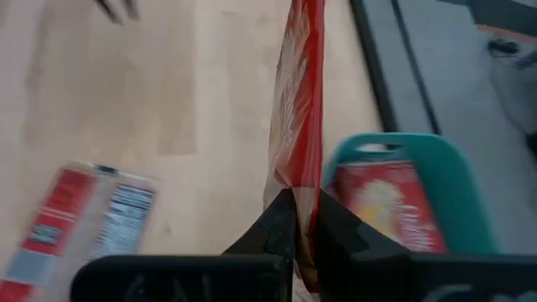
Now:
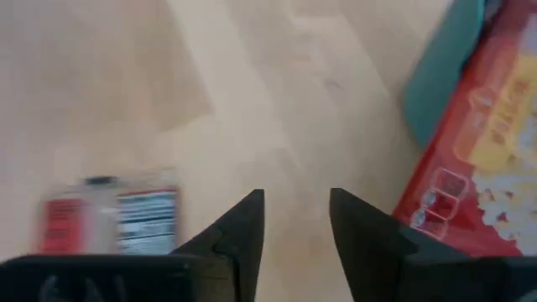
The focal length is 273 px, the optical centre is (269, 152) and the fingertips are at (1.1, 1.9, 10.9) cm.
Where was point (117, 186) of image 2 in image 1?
[117, 177]
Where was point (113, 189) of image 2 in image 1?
[114, 178]
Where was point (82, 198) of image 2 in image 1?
[91, 176]
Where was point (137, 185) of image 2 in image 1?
[131, 181]
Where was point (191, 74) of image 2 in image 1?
[191, 124]
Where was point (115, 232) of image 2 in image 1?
[106, 206]
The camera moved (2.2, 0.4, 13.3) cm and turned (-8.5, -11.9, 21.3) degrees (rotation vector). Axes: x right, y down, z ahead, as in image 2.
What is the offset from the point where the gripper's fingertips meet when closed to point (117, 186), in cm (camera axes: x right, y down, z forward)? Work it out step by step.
Match in image 1: (117, 177)
Lens distortion: small
Corrected for the turn = (117, 177) rotated by (8.5, 11.9, -21.3) degrees = (195, 175)
Disparity in x = 195 - 117 = 78 px
Pixels from centre = 195 - 269 = -74 px
Depth = (focal length * move right - pixels from centre * move ahead) / disparity = (273 * 2.2 - (-74) * 13.3) / 78 = (600.6 - (-984.2)) / 78 = 1584.8 / 78 = 20.3 cm
Right of the camera ≈ -11.5 cm
Down from the camera ≈ 2.6 cm
Offset = (right, down, depth) - fingertips = (-11.5, 2.6, 20.3) - (1.1, 1.9, 10.9) = (-12.6, 0.7, 9.4) cm
Between the fingers? no
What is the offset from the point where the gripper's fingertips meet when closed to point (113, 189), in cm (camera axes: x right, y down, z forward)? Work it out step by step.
Match in image 1: (114, 178)
Lens distortion: small
Corrected for the turn = (114, 178) rotated by (8.5, 11.9, -21.3) degrees = (193, 177)
Disparity in x = 193 - 113 = 80 px
Pixels from centre = 193 - 269 = -76 px
Depth = (focal length * move right - pixels from centre * move ahead) / disparity = (273 * 2.2 - (-76) * 13.3) / 80 = (600.6 - (-1010.8)) / 80 = 1611.4 / 80 = 20.1 cm
Right of the camera = (x - centre x) * depth / focal length = (113 - 269) * 20.1 / 273 = -11.5 cm
Down from the camera = (y - centre y) * depth / focal length = (189 - 152) * 20.1 / 273 = 2.7 cm
Offset = (right, down, depth) - fingertips = (-11.5, 2.7, 20.1) - (1.1, 1.9, 10.9) = (-12.6, 0.8, 9.2) cm
Between the fingers? no
